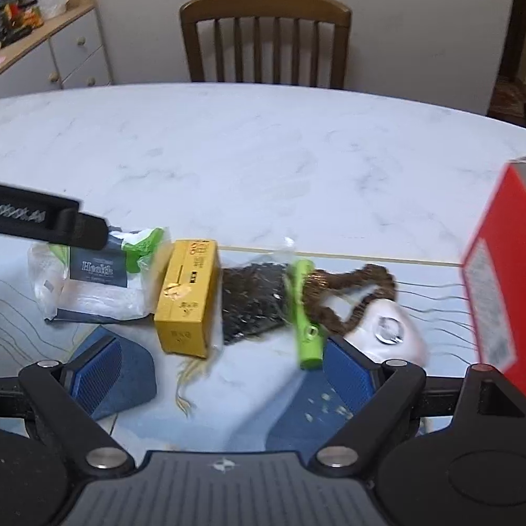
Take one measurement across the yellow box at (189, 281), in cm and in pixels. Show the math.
Physical span: about 8.0 cm
Opposite edges: (177, 353), (196, 240)
Span in the image = sqrt((196 - 177)^2 + (353 - 240)^2) = 115 px
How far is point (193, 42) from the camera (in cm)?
96.0
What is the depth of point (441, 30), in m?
0.912
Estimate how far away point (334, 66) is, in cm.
93.6
